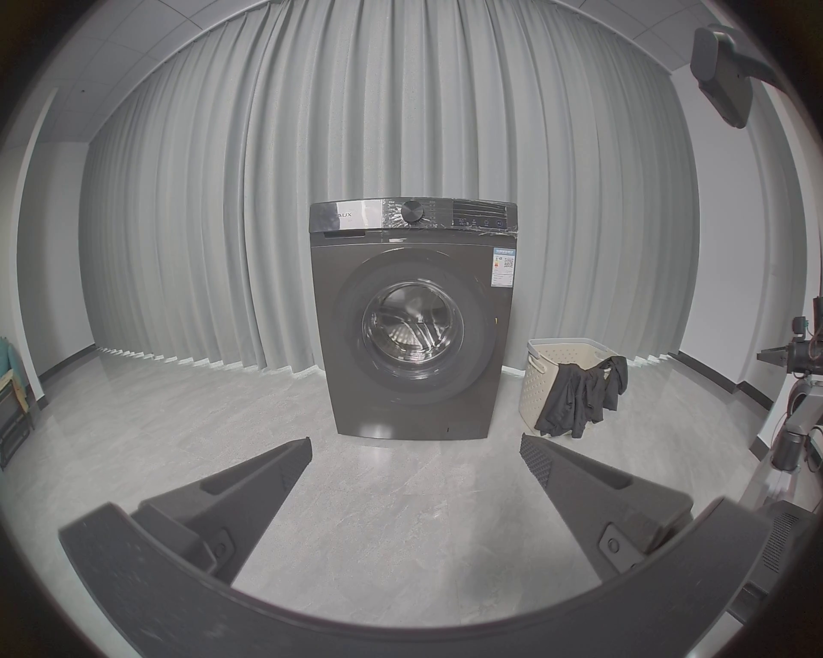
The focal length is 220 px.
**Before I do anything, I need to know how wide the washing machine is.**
Approximately 58.1cm.

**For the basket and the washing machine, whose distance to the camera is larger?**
The basket.

